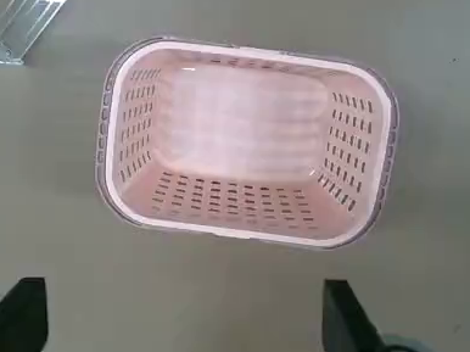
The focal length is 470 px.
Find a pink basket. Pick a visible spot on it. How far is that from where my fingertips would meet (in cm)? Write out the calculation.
Where the fingertips would meet: at (187, 286), depth ≈ 15.6 cm
Pink basket: at (241, 52), depth ≈ 47.2 cm
Forward = object depth − fingertip depth = 47.2 − 15.6 = 31.6 cm
Right of the fingertips ≈ 3.7 cm
Down from the fingertips ≈ -13.1 cm
Straight-line distance = √(forward² + right² + down²) = √(31.6² + 3.7² + (-13.1)²) = 34.4 cm
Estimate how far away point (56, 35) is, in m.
0.638
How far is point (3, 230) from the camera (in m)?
0.683
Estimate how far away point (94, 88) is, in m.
0.649
